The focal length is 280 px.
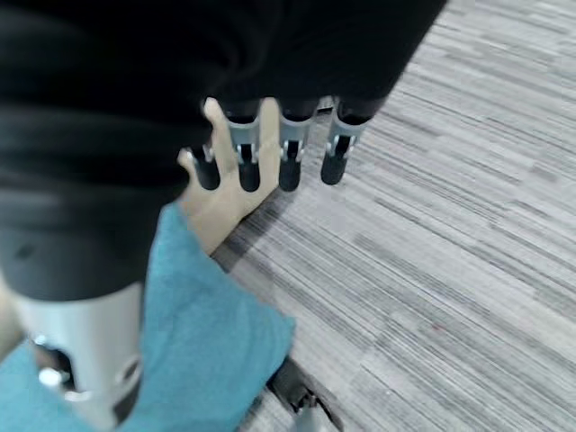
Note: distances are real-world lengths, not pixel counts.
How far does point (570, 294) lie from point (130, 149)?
2.254ft

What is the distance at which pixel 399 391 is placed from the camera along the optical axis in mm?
435

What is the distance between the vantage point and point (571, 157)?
60.3 cm

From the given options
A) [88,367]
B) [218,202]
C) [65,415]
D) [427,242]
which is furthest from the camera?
[427,242]

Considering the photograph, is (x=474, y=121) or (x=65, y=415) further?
(x=474, y=121)

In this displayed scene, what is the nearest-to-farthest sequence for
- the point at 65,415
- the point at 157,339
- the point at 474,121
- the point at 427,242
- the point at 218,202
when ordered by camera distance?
the point at 65,415
the point at 157,339
the point at 218,202
the point at 427,242
the point at 474,121

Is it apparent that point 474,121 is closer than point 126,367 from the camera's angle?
No

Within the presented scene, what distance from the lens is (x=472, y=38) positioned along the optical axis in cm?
84.0

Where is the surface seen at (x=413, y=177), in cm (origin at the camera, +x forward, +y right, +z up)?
(62.7, 30.6, 11.4)

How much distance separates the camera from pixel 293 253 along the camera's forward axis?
566 mm

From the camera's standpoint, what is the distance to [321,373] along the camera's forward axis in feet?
1.49

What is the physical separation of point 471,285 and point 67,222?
0.60m

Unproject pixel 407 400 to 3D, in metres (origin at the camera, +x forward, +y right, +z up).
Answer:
(0.429, 0.200, -0.258)

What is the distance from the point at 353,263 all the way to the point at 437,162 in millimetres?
320

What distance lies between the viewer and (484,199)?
0.58 m

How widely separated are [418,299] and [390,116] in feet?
1.56

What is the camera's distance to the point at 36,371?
0.23 m

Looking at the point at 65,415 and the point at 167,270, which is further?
the point at 167,270

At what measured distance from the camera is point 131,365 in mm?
71

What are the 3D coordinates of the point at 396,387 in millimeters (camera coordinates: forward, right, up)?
(438, 187, -242)

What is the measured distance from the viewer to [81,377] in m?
0.06

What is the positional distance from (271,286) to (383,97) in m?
0.47

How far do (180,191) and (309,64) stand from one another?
1.73 inches
